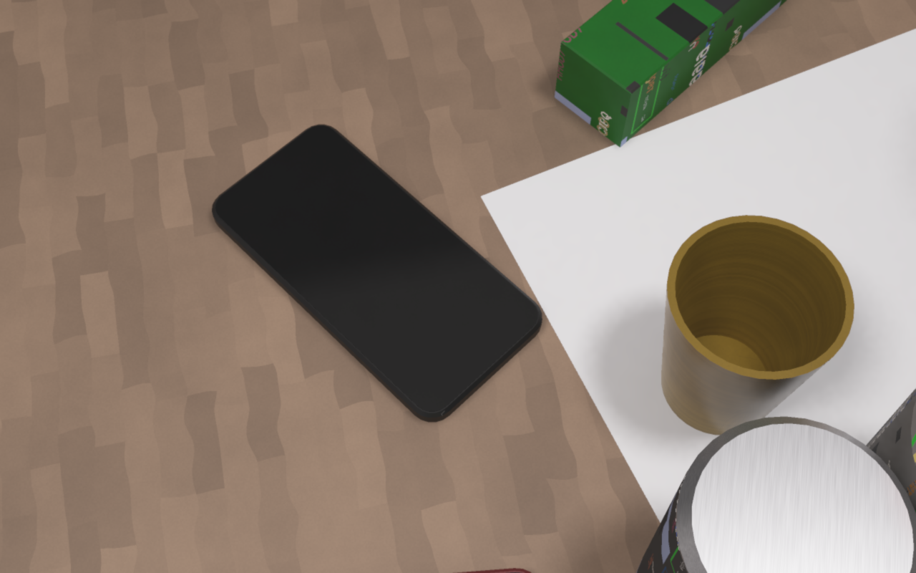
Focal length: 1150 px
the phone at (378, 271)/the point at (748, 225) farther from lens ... phone at (378, 271)
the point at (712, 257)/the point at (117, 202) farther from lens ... point at (117, 202)
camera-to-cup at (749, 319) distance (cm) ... 47.8
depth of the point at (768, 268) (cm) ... 45.1
